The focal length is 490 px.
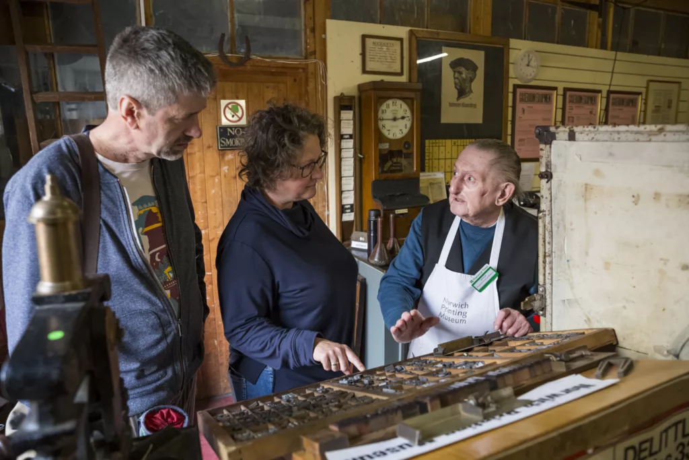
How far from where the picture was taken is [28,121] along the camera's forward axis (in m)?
2.72

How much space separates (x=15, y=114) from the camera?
280 cm

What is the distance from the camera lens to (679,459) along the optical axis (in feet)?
2.71

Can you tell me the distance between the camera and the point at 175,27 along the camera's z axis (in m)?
3.12

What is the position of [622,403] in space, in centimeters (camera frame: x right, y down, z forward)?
(41, 26, 73)

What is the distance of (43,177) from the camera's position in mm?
1069

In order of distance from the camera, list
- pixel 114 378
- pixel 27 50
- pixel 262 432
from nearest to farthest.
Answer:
pixel 114 378 < pixel 262 432 < pixel 27 50

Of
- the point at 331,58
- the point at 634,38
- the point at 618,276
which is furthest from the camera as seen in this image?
the point at 634,38

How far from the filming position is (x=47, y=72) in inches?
113

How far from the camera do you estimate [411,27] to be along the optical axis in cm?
383

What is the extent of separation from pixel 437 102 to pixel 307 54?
115 cm

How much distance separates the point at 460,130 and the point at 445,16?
921 millimetres

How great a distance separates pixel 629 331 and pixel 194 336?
1137 mm

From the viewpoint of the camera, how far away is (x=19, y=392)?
48 cm

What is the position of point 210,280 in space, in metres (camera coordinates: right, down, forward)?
(-0.94, 0.36, 3.48)

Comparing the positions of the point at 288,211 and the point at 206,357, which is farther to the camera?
the point at 206,357

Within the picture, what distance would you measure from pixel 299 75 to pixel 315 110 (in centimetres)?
26

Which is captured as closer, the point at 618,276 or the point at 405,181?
the point at 618,276

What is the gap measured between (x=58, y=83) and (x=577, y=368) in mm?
3125

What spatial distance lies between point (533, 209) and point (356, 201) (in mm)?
1255

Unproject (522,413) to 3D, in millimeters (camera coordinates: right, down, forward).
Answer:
(255, 263, 709)

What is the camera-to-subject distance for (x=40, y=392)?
0.48 meters

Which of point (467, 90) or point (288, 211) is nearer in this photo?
point (288, 211)
